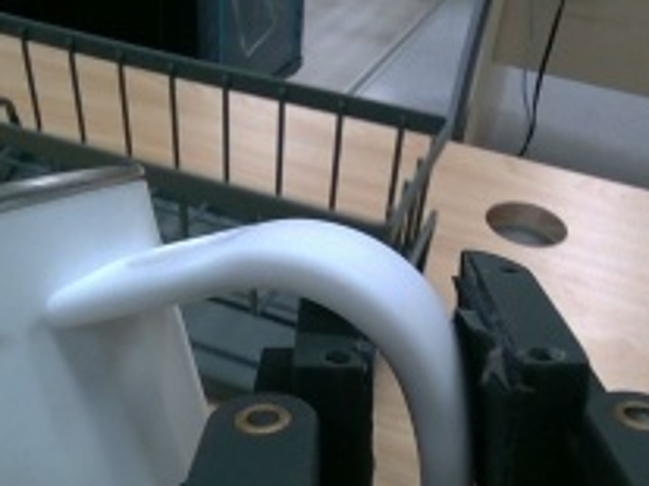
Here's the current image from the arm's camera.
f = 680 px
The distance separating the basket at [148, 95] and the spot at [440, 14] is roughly 2.727 meters.
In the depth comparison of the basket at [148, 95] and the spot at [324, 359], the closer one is the spot at [324, 359].
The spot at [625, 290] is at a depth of 0.363 meters.
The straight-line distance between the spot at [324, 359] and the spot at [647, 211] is 0.413 meters.
